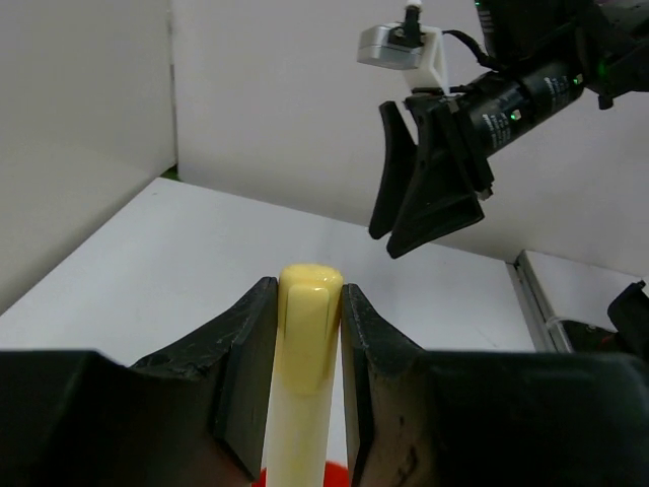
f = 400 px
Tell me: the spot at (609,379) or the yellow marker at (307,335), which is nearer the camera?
the spot at (609,379)
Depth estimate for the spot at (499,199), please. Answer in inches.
about 29.6 inches
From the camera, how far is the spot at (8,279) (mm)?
about 481 millimeters
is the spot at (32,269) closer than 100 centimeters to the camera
yep
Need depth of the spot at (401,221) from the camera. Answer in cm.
about 31.9 centimeters
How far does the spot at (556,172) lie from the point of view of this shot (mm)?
about 703 millimeters
